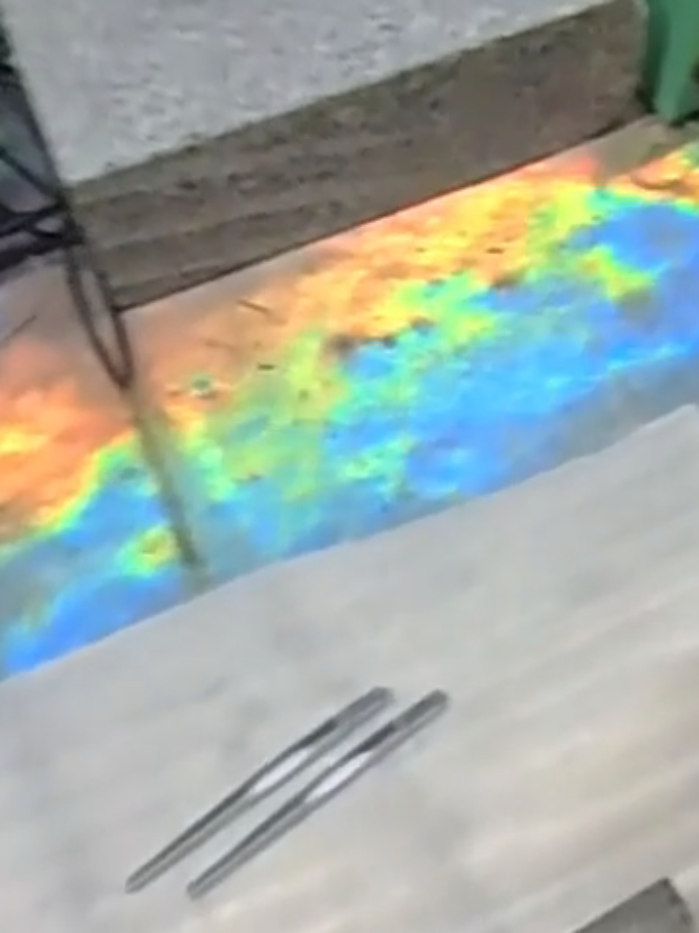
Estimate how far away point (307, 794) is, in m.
0.38
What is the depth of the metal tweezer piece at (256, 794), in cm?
38.4
